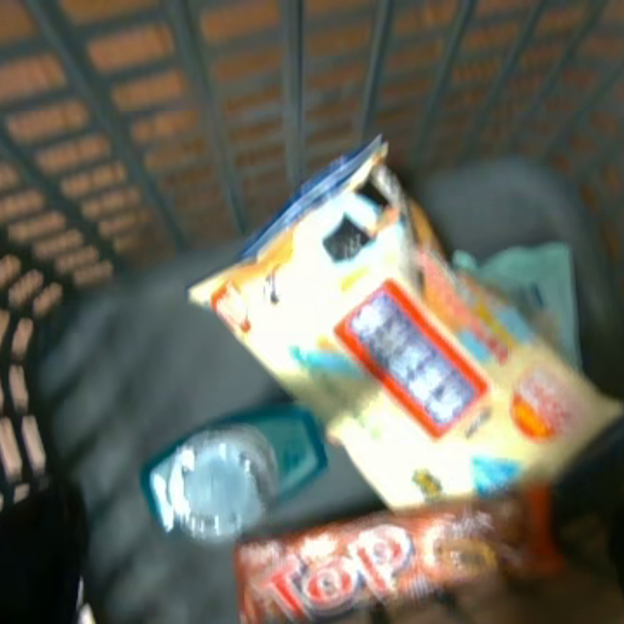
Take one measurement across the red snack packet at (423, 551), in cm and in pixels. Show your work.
Actual span ≈ 17.0 cm
Edge pixels: (240, 586), (550, 527)
Span in pixels = √((550 - 240)² + (586 - 527)²) = 316 px
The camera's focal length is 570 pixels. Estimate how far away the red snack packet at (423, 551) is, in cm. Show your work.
Distance from the camera = focal length × actual span / span in pixels = 570 × 17.0 / 316 = 30.7 cm
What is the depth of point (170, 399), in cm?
33.6
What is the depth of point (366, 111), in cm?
26.6
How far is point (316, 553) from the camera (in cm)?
30.2
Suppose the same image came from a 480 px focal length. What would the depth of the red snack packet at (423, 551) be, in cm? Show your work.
Distance from the camera = focal length × actual span / span in pixels = 480 × 17.0 / 316 = 25.8 cm
